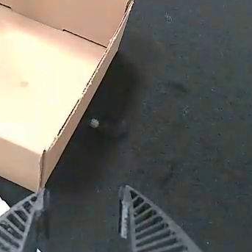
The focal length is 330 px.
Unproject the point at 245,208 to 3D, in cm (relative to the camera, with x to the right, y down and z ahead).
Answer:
(8.9, 6.2, 25.9)

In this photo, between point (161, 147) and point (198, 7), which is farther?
point (198, 7)

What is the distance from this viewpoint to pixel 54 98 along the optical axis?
0.924 feet

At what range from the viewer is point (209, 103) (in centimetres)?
30.7

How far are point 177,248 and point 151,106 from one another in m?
0.20

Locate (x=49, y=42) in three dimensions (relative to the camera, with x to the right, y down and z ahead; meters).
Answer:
(-0.073, -0.079, 0.314)

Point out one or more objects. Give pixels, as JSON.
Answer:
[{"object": "cardboard box", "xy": [75, 110]}]

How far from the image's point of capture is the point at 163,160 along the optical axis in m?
0.27

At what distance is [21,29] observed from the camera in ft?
1.03

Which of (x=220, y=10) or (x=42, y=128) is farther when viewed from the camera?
(x=220, y=10)

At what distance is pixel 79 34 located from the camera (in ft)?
1.06

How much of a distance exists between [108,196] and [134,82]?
0.364ft

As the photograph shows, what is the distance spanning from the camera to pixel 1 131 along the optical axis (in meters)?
0.19

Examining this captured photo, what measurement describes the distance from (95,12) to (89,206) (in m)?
0.17

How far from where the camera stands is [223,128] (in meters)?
0.30

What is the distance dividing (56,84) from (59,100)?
1.9 cm

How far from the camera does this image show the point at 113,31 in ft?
1.02
